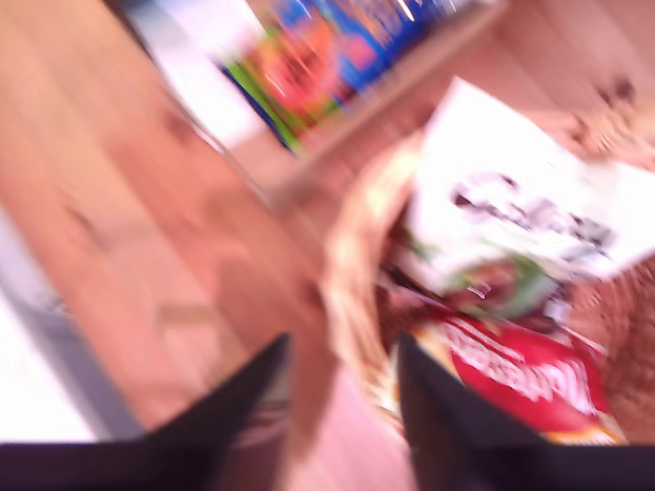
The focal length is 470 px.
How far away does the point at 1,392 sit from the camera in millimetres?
336

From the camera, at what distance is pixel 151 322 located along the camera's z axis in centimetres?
34.1

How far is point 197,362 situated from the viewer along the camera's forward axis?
0.337 metres

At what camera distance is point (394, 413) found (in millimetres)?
213

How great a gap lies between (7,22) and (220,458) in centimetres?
42.1

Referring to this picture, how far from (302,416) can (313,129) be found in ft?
0.651

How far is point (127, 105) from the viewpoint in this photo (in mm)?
359

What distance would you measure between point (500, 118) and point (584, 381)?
15.5 centimetres

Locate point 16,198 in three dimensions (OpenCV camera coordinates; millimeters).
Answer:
(-227, -34, 352)

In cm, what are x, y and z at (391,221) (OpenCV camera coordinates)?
(3.1, -1.2, 23.3)

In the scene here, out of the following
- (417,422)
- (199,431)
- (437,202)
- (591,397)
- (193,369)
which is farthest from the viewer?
(193,369)

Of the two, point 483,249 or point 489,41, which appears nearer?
point 483,249

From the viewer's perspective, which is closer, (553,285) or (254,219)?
(553,285)

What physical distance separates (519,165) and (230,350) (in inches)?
8.90

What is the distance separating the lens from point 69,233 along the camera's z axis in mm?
349

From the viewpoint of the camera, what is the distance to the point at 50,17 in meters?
0.366

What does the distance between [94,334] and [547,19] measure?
409 mm

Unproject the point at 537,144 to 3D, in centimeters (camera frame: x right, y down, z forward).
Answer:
(9.8, -4.7, 22.2)

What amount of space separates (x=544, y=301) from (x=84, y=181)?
0.320 metres

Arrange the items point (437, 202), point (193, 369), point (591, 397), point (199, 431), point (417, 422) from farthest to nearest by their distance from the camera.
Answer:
point (193, 369) > point (591, 397) > point (437, 202) > point (417, 422) > point (199, 431)

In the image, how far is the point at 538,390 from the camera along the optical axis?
0.817ft

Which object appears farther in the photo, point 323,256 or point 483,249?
point 323,256

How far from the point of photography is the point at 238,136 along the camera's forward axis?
1.153 feet
